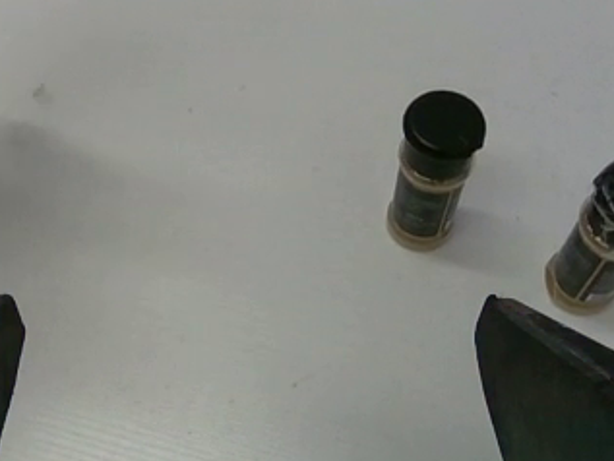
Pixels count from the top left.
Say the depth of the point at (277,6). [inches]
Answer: 22.0 in.
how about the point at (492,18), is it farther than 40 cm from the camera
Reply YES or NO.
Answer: YES.
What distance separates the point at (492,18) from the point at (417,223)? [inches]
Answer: 7.8 in.
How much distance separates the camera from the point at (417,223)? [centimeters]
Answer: 44.3 cm.
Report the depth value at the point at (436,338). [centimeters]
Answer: 43.9 cm.
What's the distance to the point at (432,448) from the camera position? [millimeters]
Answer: 410 mm.
